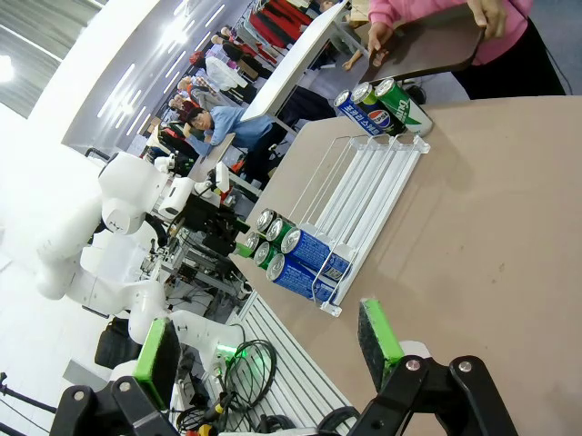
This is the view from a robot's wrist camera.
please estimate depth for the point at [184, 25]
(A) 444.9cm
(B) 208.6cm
A
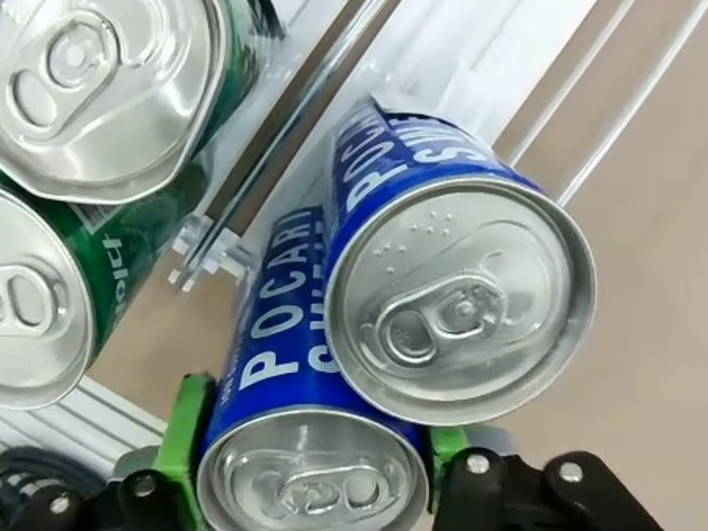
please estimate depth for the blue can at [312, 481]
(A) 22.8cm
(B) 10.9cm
B
